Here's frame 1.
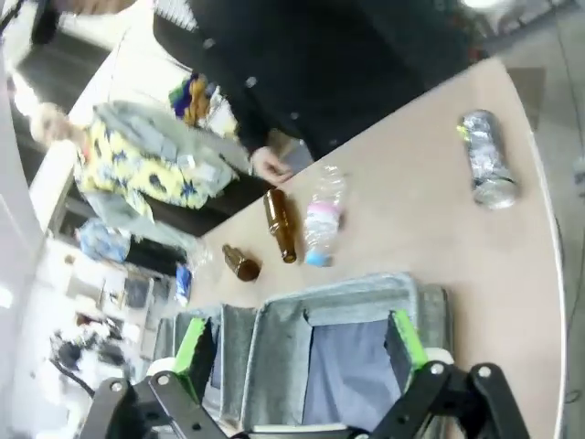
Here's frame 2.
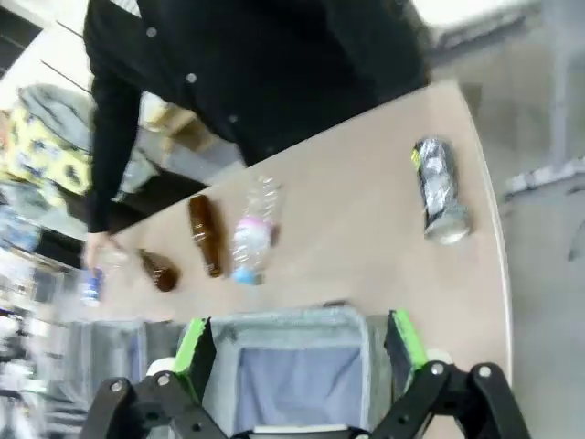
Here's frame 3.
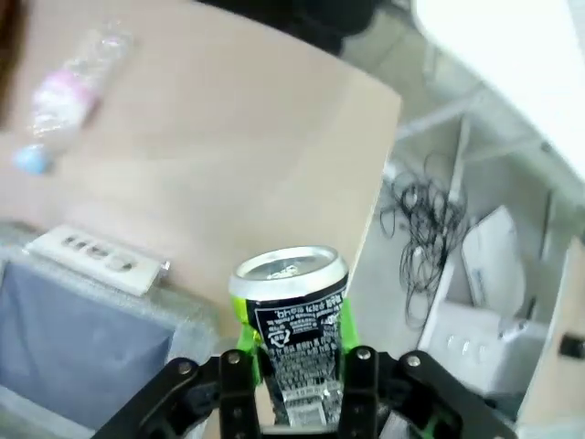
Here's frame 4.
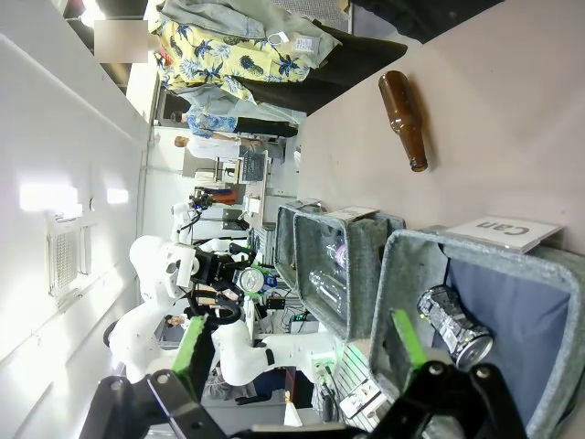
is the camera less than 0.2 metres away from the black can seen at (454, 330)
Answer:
No
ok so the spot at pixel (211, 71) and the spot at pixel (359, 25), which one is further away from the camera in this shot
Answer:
Between the spot at pixel (359, 25) and the spot at pixel (211, 71), the one that lies farther from the camera is the spot at pixel (359, 25).
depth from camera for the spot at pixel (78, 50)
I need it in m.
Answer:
The spot at pixel (78, 50) has a depth from the camera of 2.34 metres.
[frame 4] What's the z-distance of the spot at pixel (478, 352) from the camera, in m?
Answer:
Along the camera's viewing axis, the spot at pixel (478, 352) is 0.32 metres out.
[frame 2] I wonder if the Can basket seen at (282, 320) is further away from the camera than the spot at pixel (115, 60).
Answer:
No
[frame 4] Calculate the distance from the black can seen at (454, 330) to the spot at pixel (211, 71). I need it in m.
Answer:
Between the black can seen at (454, 330) and the spot at pixel (211, 71), the distance is 1.15 metres.
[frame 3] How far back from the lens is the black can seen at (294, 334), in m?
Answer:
The distance from the camera to the black can seen at (294, 334) is 0.12 metres.
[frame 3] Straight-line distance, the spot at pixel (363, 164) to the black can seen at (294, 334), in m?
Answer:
Going straight from the spot at pixel (363, 164) to the black can seen at (294, 334) covers 0.28 metres.
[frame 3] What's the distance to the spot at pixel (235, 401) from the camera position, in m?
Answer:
Measured from the camera, the spot at pixel (235, 401) is 0.09 metres away.
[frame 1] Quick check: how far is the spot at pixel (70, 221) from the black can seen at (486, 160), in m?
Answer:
The estimated distance from the black can seen at (486, 160) to the spot at pixel (70, 221) is 5.95 metres.
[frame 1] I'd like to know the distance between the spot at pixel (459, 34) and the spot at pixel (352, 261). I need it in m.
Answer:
The direct distance between the spot at pixel (459, 34) and the spot at pixel (352, 261) works out to 0.42 metres.
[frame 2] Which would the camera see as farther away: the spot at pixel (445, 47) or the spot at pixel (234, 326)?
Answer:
From the camera's viewpoint, the farther of the spot at pixel (445, 47) and the spot at pixel (234, 326) is the spot at pixel (445, 47).
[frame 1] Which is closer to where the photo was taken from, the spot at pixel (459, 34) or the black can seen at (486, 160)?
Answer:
In the depth comparison of the spot at pixel (459, 34) and the black can seen at (486, 160), the closer one is the black can seen at (486, 160).
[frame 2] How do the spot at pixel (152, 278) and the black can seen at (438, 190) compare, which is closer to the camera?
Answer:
When the spot at pixel (152, 278) and the black can seen at (438, 190) are compared by distance to the camera, the closer is the black can seen at (438, 190).
